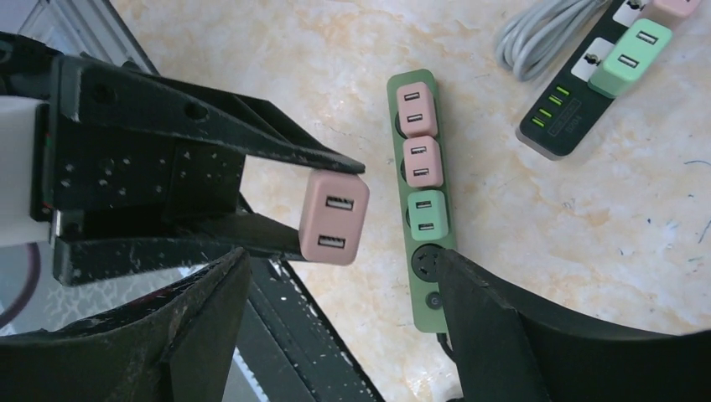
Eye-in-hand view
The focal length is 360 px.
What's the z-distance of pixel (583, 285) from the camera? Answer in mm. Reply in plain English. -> I'd say 323 millimetres.
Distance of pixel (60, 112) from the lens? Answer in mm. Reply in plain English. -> 133 millimetres from the camera.
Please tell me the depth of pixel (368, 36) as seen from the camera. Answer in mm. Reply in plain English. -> Around 388 millimetres.
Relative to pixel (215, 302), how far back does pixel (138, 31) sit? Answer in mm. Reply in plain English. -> It's 390 millimetres farther away.
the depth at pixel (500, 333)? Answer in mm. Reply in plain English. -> It's roughly 86 millimetres from the lens.
